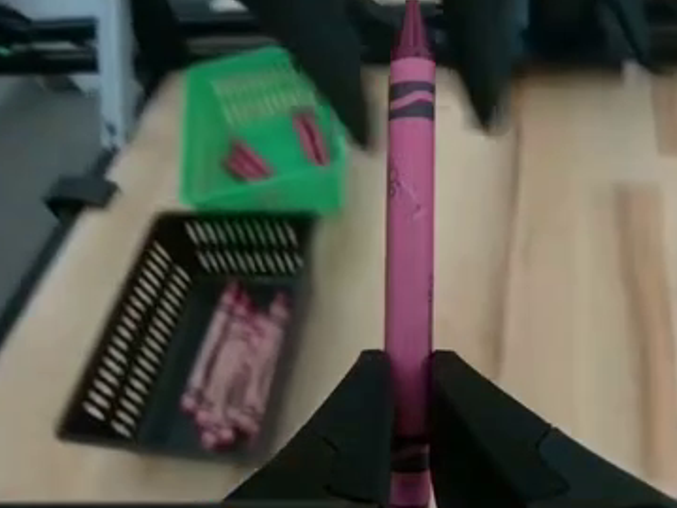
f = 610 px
Q: I'd like the distance from the camera to the magenta crayon at (406,208). Answer in mm. A rough figure will do. Answer in a sentence.
A: The distance between the camera and the magenta crayon at (406,208) comes out to 105 millimetres.
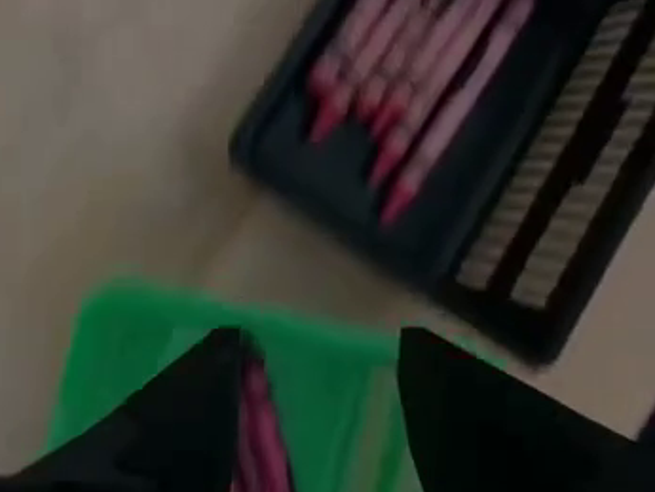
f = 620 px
Q: I'd like the distance from the camera to the surface at (566,44). Answer in mm. A rough figure will do. Answer in a sentence.
A: The distance between the camera and the surface at (566,44) comes out to 234 millimetres.
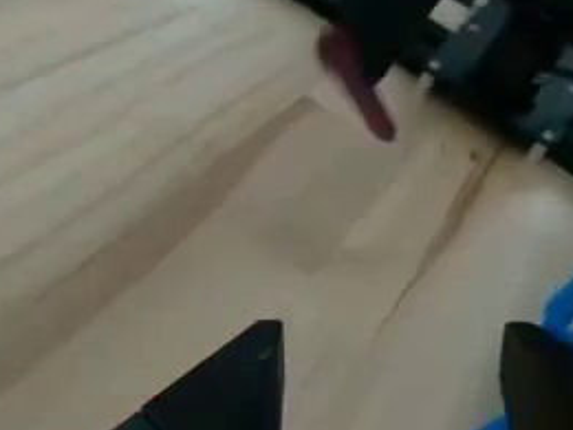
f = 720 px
Q: I'd like the distance from the camera to the surface at (109,135). Answer in mm. A rough figure will do. Answer in a sentence.
A: The distance between the camera and the surface at (109,135) comes out to 431 millimetres.
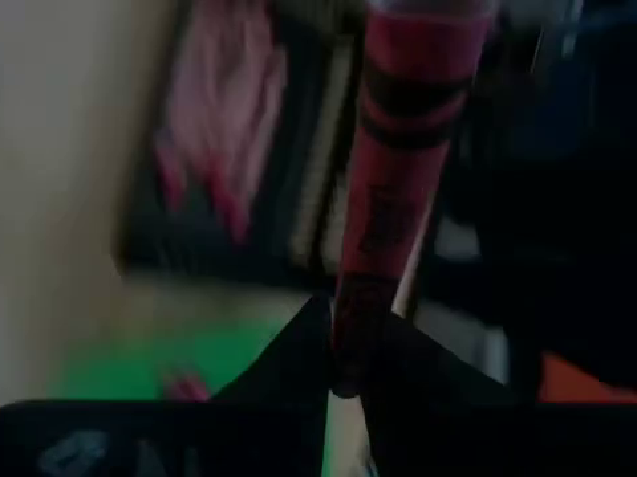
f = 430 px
Q: I'd like the distance from the camera to the surface at (317,249). Answer in mm. A rough figure will do. Answer in a sentence.
A: The distance between the camera and the surface at (317,249) comes out to 220 millimetres.
